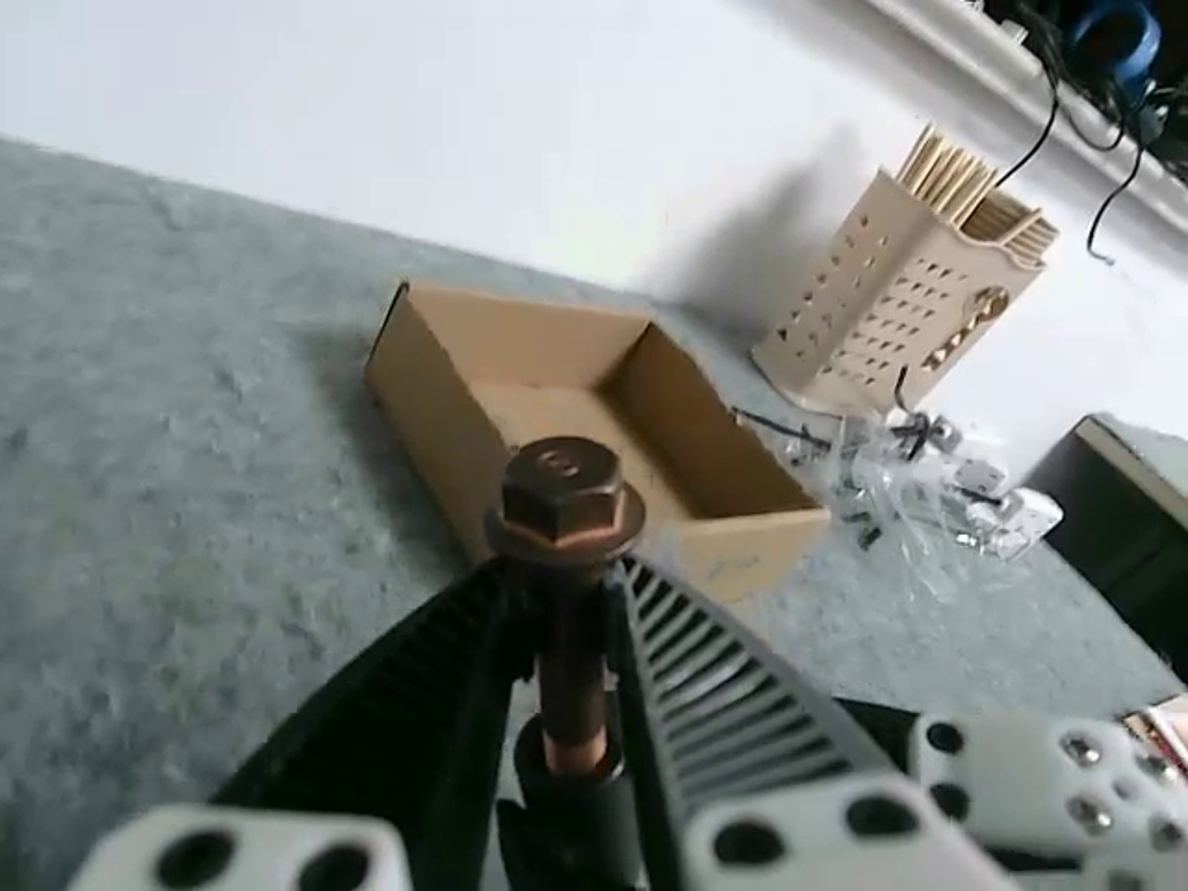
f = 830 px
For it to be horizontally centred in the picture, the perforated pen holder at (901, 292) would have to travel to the left.
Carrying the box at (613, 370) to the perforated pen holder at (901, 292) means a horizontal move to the right in the frame.
